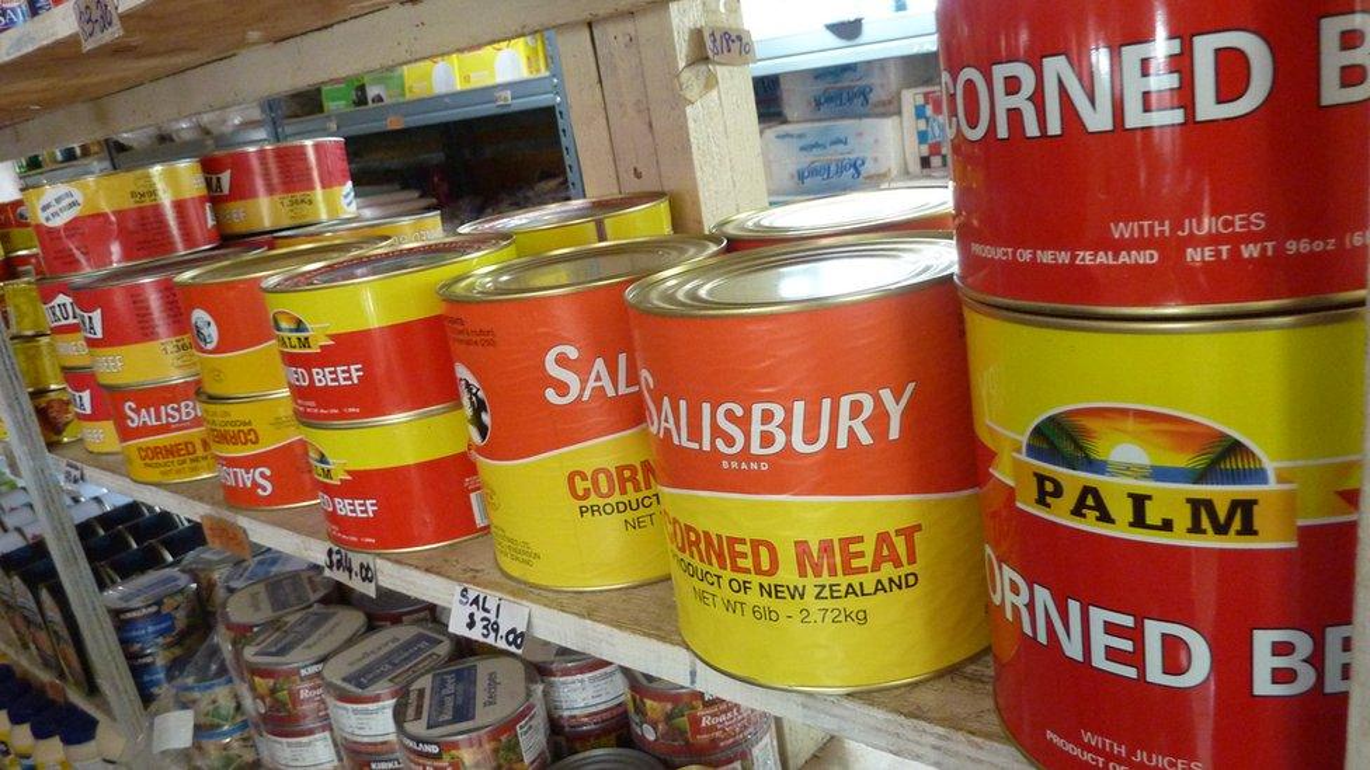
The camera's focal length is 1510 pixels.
**Question:** Tell me how far into the scene the can lid seen at (797, 277) sits, measured from the camera.
A: 0.705 metres
B: 1.155 metres
**Answer:** A

**Question:** Compare the depth of the canned meat tin seen at (817, 459) and pixel (586, 610); which is closer to the camera?
A: pixel (586, 610)
B: the canned meat tin seen at (817, 459)
**Answer:** B

**Question:** If you measured from the camera, would pixel (1213, 624) or pixel (350, 488) be closer?
A: pixel (1213, 624)
B: pixel (350, 488)
**Answer:** A

**Question:** Please determine how far apart the canned meat tin seen at (817, 459) and the can lid seen at (797, 277) are.
A: 0.063 metres
B: 0.117 metres
C: 0.217 metres
D: 0.034 metres
**Answer:** B

**Question:** Where along the depth axis is pixel (1075, 443), counting from the camera?
A: 0.861 metres
B: 0.531 metres
**Answer:** B

**Question:** Please compute the straight-line distance between pixel (1213, 624) and pixel (586, 610).
A: 0.350 metres
B: 0.581 metres
C: 0.964 metres
**Answer:** A

**Question:** Between pixel (1075, 443) and pixel (350, 488), how far is it?
A: 1.041 metres
B: 0.499 metres
C: 1.505 metres
D: 0.721 metres
**Answer:** B

